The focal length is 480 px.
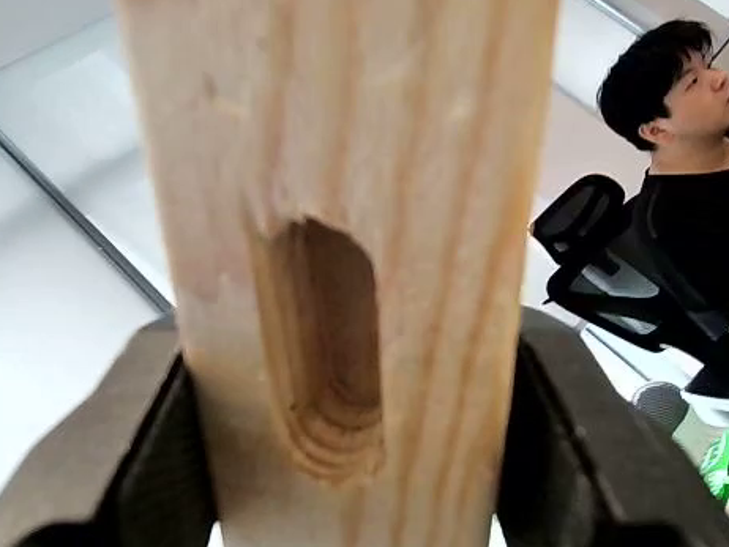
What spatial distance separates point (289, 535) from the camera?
0.070 meters

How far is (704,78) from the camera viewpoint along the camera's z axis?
0.927m

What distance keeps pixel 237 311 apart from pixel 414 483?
1.27 inches

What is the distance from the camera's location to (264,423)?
0.064 meters

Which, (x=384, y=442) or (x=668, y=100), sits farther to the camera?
(x=668, y=100)

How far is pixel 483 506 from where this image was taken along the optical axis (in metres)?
0.066

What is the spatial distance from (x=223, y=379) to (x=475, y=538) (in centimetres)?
4.2

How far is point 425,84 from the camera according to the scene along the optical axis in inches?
1.85

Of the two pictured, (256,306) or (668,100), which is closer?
(256,306)

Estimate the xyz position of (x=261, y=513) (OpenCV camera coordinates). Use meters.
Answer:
(-0.015, 0.035, 0.070)

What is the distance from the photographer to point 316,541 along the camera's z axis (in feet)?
0.228

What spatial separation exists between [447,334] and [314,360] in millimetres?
20

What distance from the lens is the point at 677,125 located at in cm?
95.7

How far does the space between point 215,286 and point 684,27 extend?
1175mm

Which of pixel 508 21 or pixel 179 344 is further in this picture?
pixel 179 344

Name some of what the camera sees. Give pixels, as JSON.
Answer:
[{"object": "leg", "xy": [325, 344]}]

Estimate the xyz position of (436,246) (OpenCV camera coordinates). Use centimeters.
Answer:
(0.8, -0.3, 5.3)

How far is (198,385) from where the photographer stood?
0.064 metres
